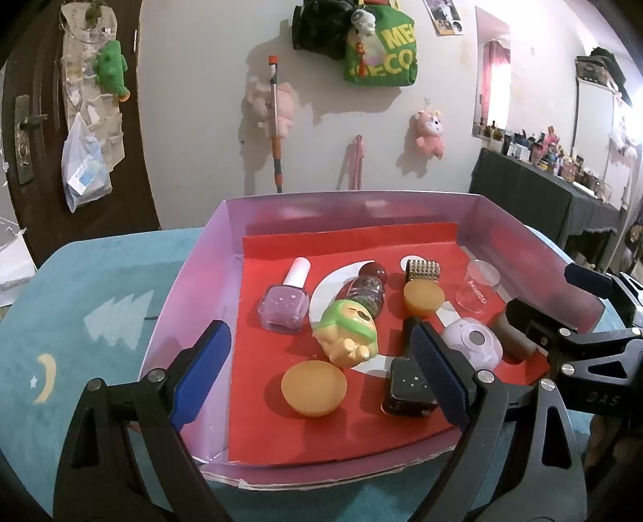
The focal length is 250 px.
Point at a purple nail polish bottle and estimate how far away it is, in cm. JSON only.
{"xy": [282, 308], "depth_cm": 18.3}
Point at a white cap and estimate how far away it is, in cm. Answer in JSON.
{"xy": [297, 274], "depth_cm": 21.8}
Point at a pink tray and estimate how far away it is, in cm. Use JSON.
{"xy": [204, 292], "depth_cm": 16.4}
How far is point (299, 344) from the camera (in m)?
0.176
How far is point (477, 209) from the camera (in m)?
0.274
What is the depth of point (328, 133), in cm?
104.9
